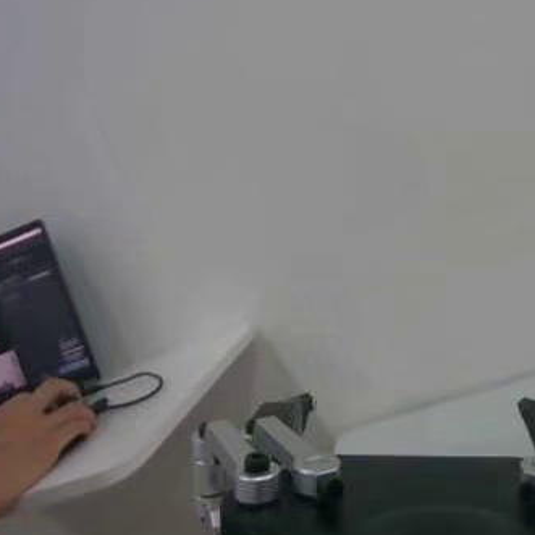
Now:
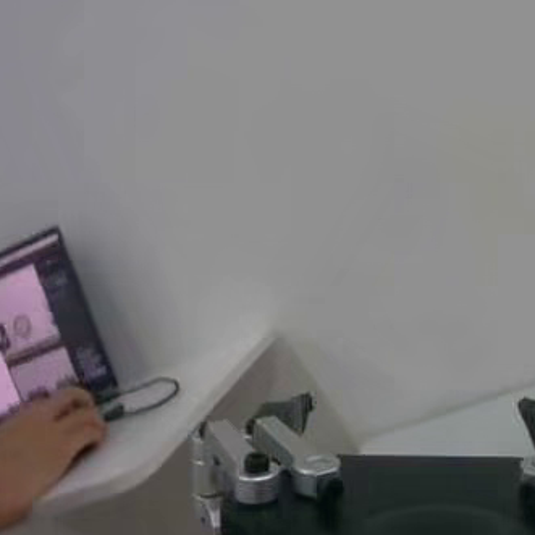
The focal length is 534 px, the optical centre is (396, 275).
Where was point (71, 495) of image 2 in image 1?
[59, 488]
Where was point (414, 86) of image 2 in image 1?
[397, 96]
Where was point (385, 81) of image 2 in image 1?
[369, 90]
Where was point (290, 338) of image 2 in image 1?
[268, 335]
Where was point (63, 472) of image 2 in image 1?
[52, 465]
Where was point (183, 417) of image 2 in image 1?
[169, 412]
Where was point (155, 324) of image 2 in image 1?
[138, 317]
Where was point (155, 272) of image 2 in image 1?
[139, 267]
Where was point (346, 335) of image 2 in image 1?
[326, 333]
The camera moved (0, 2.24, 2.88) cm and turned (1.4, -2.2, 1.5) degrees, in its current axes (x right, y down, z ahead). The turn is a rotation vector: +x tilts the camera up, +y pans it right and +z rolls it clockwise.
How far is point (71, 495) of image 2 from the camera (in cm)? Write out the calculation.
Match in image 1: (59, 488)
Lens distortion: too large to triangulate
Depth by eye ≈ 45.5 cm
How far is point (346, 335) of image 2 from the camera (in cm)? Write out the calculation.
Match in image 1: (326, 333)
Lens distortion: small
Without the rotation = (326, 333) rotated by (-1.4, 2.2, -1.5) degrees = (348, 348)
Disparity in y = 348 - 335 = 13 px
Pixels from centre = 348 - 275 = 73 px
Depth = (focal length · move down - pixels from centre · move ahead) / disparity = (534 · 2.24 - 73 · 2.88) / 13 = (1196.16 - 210.24) / 13 = 985.92 / 13 = 75.8 cm
